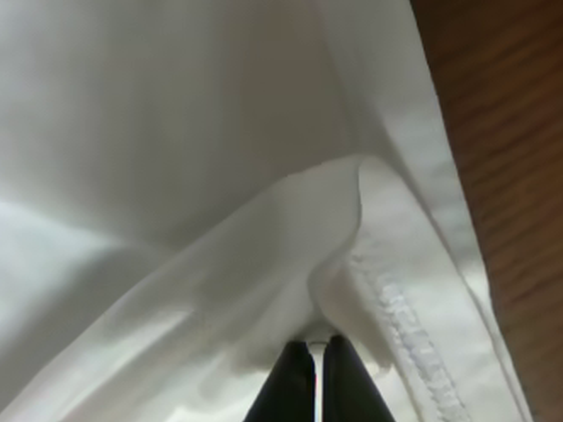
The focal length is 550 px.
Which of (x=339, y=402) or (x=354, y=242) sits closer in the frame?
(x=339, y=402)

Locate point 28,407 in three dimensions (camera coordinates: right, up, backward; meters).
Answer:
(-0.058, -0.045, -0.134)

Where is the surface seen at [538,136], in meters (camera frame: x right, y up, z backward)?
(0.057, 0.016, -0.117)

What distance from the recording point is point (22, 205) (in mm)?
123

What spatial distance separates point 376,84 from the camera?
114 mm

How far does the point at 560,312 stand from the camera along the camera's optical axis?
0.129 m

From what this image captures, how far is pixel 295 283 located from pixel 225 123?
38mm

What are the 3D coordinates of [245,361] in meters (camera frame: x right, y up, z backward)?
(-0.008, -0.034, -0.128)

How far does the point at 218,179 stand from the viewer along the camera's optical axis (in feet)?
0.397

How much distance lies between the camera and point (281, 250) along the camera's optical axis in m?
0.123

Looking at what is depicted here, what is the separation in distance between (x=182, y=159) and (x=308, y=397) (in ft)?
0.206

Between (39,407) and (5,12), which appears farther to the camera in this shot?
(39,407)

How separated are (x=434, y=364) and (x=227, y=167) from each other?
0.219ft

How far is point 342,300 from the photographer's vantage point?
0.410 ft

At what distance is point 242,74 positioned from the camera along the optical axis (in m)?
0.115

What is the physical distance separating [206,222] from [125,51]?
0.130 feet

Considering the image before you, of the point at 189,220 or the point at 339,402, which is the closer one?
the point at 339,402

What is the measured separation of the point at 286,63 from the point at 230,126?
1.8 centimetres

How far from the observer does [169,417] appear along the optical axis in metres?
0.132

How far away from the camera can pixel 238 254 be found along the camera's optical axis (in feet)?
0.404

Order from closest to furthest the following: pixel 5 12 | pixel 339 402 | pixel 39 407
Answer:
pixel 339 402 < pixel 5 12 < pixel 39 407

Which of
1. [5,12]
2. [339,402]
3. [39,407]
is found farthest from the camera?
[39,407]

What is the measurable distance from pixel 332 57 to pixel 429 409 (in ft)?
0.280
